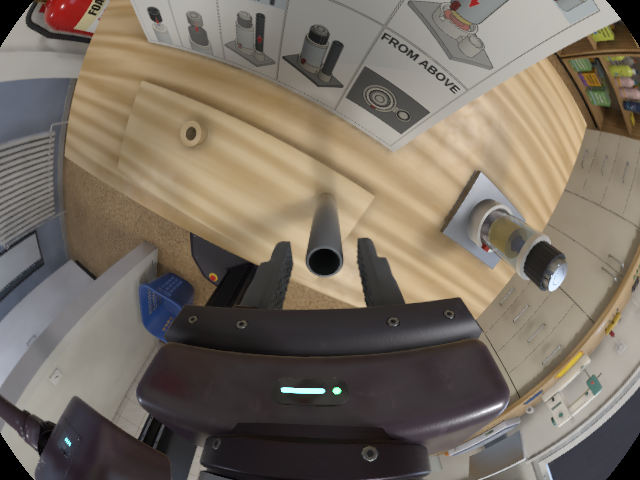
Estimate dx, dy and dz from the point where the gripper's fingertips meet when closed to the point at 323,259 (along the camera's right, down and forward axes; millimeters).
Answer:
(-1, 7, 11)

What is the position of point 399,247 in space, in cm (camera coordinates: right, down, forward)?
(11.8, 1.1, 31.9)

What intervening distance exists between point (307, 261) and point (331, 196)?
0.14 metres

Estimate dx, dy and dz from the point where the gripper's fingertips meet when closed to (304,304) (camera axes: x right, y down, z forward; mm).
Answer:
(-104, 412, 1263)

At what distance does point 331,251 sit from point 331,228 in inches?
0.84

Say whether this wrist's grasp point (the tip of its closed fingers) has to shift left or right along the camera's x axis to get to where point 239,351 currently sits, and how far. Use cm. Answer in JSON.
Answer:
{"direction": "left", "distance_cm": 2.8}

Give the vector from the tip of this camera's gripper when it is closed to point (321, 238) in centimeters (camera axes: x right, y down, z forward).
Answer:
(-0.2, -1.0, -1.0)

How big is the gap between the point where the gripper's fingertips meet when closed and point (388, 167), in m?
0.17

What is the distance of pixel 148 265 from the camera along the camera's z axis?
1245 mm

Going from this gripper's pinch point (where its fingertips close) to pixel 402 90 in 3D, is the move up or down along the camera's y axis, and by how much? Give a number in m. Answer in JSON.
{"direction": "up", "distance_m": 0.142}

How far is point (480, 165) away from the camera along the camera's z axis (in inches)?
10.18

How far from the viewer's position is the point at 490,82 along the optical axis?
10.1 centimetres

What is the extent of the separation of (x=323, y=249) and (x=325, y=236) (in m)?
0.04

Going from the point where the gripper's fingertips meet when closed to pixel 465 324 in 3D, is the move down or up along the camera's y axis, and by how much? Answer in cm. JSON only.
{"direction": "down", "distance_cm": 1.9}

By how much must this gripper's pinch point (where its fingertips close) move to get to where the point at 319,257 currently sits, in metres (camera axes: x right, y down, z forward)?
(-0.004, 0.005, 0.012)

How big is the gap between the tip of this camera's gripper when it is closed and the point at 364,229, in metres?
0.16

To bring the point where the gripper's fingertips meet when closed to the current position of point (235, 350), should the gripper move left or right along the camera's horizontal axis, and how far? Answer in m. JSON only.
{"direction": "left", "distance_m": 0.029}

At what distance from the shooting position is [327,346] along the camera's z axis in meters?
0.06

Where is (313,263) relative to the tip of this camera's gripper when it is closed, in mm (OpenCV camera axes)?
(-8, 8, -2)

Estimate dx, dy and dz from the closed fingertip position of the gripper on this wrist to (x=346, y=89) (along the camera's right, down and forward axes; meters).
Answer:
(0.024, -0.162, 0.029)
